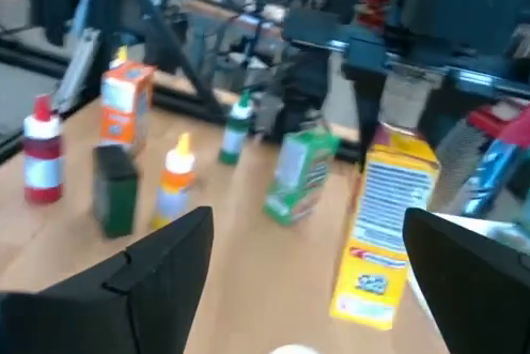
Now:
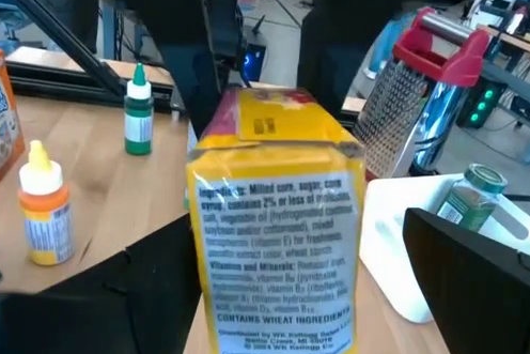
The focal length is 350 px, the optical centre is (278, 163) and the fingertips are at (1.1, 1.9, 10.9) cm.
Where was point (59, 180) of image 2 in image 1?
[191, 165]
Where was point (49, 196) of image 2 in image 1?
[181, 176]
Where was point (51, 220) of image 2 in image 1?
[177, 195]
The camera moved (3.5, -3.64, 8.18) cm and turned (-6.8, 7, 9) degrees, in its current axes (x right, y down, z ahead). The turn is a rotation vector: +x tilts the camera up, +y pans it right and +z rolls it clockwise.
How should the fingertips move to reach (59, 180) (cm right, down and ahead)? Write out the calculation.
Match in image 1: (191, 165)
Lens distortion: small
Without the rotation = (191, 165) rotated by (6.8, -7, -9) degrees = (142, 140)
Parallax in x = 142 − 59 = 83 px
Pixels from centre = 142 − 278 = -136 px
Depth = (focal length × move right − pixels from centre × move ahead) / parallax = (350 × 3.5 − (-136) × 8.18) / 83 = (1225 − (-1112.48)) / 83 = 2337.48 / 83 = 28.2 cm
Right of the camera ≈ -17.9 cm
Down from the camera ≈ 1.3 cm
From the fingertips = (right, down, depth) − fingertips = (-17.9, 1.3, 28.2) − (1.1, 1.9, 10.9) = (-19.0, -0.6, 17.3) cm
Is that point where the fingertips would close? no
